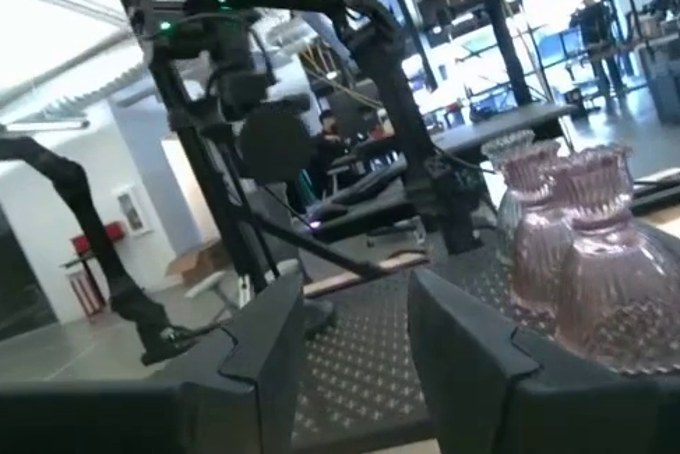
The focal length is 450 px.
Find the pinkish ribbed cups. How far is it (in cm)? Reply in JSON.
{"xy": [601, 259], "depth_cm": 19.8}
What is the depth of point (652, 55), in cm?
400.8
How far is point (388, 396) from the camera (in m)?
0.241
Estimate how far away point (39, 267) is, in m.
5.185
